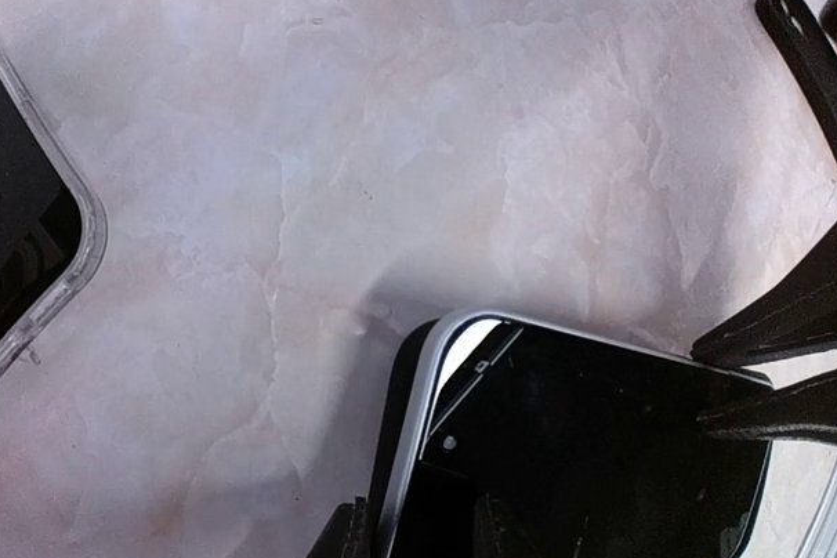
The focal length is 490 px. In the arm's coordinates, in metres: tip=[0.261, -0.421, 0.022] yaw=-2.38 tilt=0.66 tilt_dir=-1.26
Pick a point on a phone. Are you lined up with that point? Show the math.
Phone: pixel (561, 421)
Spot straight below the gripper: (412, 515)
Offset right in the picture ≈ 0.038 m
Offset up in the picture ≈ 0.018 m
Picture right, in the arm's axes = (cos(yaw), sin(yaw)) = (cos(-2.38), sin(-2.38)) = (-0.724, -0.690)
Picture up, in the arm's axes = (-sin(yaw), cos(yaw)) = (0.690, -0.724)
Move = offset right · picture right + offset up · picture up = 0.038 · (-0.724, -0.690) + 0.018 · (0.690, -0.724) = (-0.015, -0.039) m
New position = tip + move = (0.261, -0.421) + (-0.015, -0.039) = (0.246, -0.460) m
Length of the move = √((-0.015)² + (-0.039)²) = 0.042 m
Lined up (within 0.02 m)? 0.042 ≥ 0.02, so no
